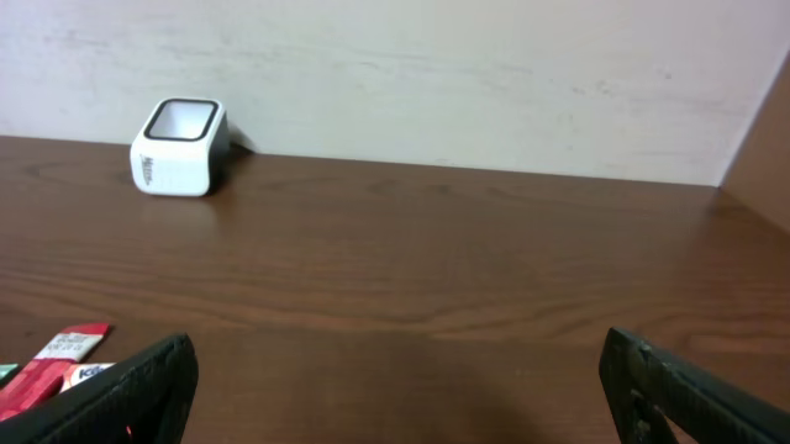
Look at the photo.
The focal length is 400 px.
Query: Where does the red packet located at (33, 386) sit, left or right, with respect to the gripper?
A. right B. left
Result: B.
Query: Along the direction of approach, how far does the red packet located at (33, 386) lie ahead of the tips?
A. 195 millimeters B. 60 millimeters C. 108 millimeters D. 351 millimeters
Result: C.
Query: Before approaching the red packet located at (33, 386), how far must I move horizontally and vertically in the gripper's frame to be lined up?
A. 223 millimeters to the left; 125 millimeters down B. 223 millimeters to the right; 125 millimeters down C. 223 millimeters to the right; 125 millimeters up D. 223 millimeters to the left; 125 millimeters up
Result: A.
